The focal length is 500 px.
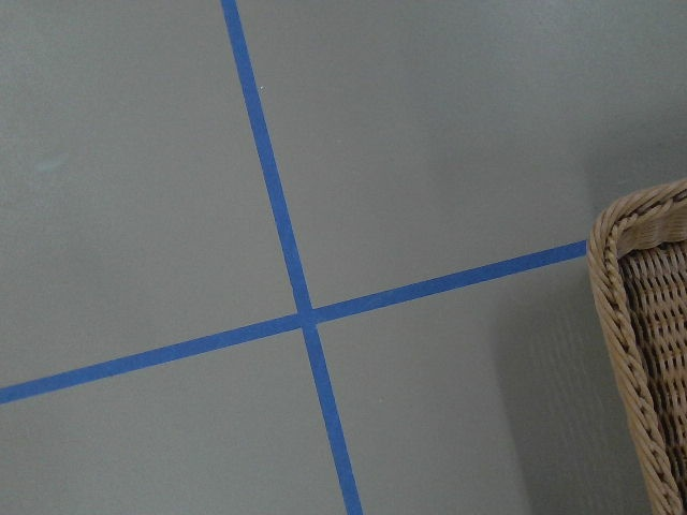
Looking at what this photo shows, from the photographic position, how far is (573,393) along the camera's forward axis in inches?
13.14

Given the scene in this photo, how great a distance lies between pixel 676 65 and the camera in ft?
1.137

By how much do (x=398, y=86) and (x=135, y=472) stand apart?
0.318 meters

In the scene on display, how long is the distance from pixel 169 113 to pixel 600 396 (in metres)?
0.351

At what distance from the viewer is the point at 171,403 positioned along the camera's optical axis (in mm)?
335

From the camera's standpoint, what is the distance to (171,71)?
1.138ft

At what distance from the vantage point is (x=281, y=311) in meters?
0.339

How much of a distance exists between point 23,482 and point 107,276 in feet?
0.490

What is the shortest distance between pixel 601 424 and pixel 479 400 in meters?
0.083

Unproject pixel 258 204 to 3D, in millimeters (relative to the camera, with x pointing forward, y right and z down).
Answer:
(342, -59, -38)

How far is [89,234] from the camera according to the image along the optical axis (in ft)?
1.120

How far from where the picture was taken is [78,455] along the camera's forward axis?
33.4 cm

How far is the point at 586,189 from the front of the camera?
0.342m

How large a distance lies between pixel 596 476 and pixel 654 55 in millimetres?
293

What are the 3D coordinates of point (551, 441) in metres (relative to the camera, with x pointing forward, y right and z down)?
(0.332, 0.139, 0.122)

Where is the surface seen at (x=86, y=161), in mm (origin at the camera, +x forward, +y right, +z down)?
(344, -178, -68)

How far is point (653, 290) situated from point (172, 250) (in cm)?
32.1

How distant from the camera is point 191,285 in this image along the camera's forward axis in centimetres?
33.9
